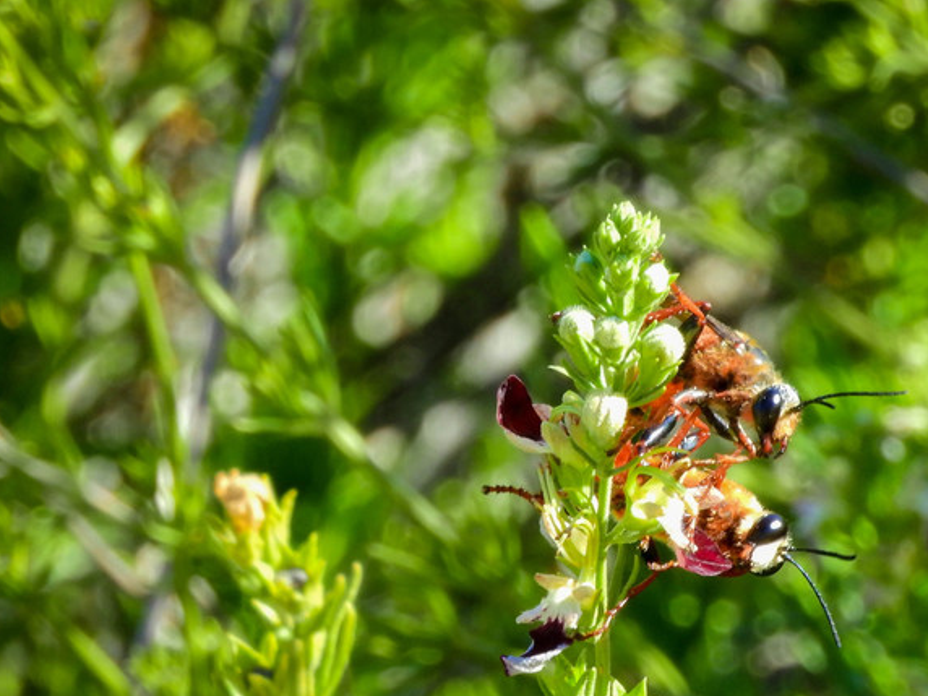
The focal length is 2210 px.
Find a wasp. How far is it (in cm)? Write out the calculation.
Position in the image: (726, 539)
Edge pixels: (641, 549), (850, 557)
Size in the image = sqrt((850 - 641)^2 + (557 - 549)^2) = 209 px
Physical size ≈ 1.8 cm
Depth = focal length * physical size / size in the image = 2210 * 1.8 / 209 = 19.0 cm
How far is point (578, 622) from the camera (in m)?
0.17
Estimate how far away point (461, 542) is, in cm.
28.1
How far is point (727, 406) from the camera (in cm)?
19.8
